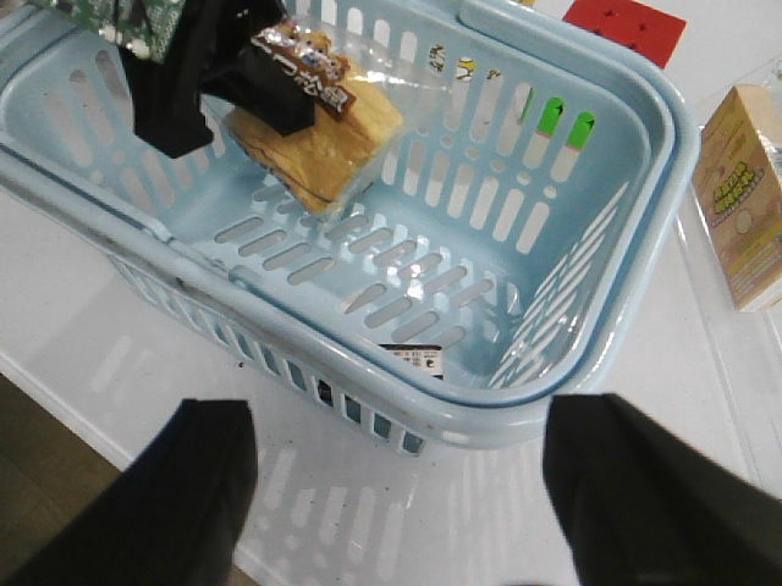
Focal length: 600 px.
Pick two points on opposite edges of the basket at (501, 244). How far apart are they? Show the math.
Real span ≈ 25.0 cm
Opposite edges: (69, 227), (667, 227)
Apparent span = 667 - 69 = 598 px
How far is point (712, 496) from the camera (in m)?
0.07
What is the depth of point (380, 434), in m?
0.37
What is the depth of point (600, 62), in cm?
31.5
